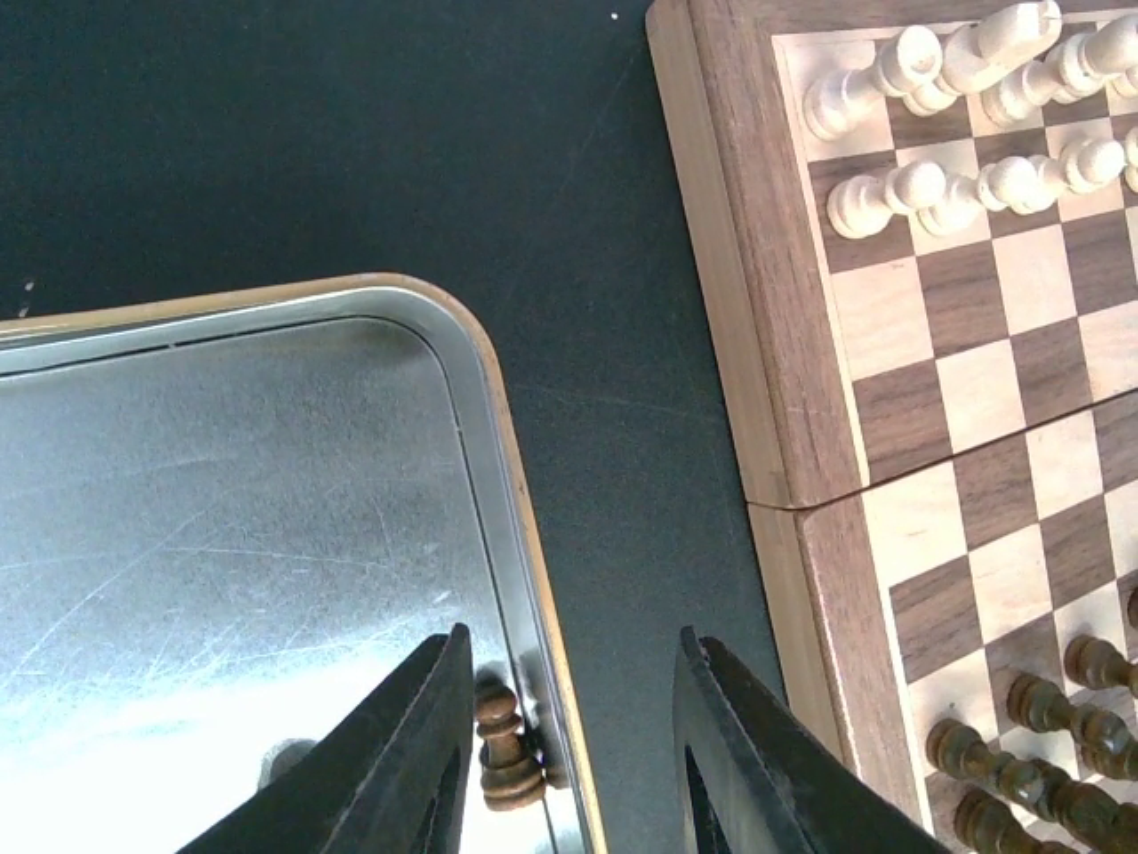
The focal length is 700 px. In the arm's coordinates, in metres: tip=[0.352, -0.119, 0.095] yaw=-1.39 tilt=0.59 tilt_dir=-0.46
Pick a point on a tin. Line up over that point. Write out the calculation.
Tin: at (504, 427)
Where the gripper would land: (454, 567)
Error right in the picture: about -0.002 m
Error up in the picture: about 0.034 m
Picture right, in the arm's axes = (cos(yaw), sin(yaw)) = (cos(-1.39), sin(-1.39)) = (0.180, -0.984)
Picture up, in the arm's axes = (-sin(yaw), cos(yaw)) = (0.984, 0.180)
Move = error right * picture right + error up * picture up = -0.002 * (0.180, -0.984) + 0.034 * (0.984, 0.180) = (0.033, 0.008) m
Target = tip + move = (0.352, -0.119) + (0.033, 0.008) = (0.385, -0.111) m
Distance to move = sqrt(0.033^2 + 0.008^2) = 0.034 m
Lined up to begin with (within 0.02 m)? 0.034 >= 0.02, so no
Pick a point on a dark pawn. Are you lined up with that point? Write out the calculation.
Dark pawn: at (504, 748)
Where the gripper would land: (454, 567)
Error right in the picture: about 0.011 m
Error up in the picture: about -0.044 m
Picture right, in the arm's axes = (cos(yaw), sin(yaw)) = (cos(-1.39), sin(-1.39)) = (0.180, -0.984)
Picture up, in the arm's axes = (-sin(yaw), cos(yaw)) = (0.984, 0.180)
Move = error right * picture right + error up * picture up = 0.011 * (0.180, -0.984) + (-0.044) * (0.984, 0.180) = (-0.041, -0.019) m
Target = tip + move = (0.352, -0.119) + (-0.041, -0.019) = (0.311, -0.138) m
Distance to move = sqrt((-0.041)^2 + (-0.019)^2) = 0.045 m
Lined up (within 0.02 m)? 0.045 >= 0.02, so no
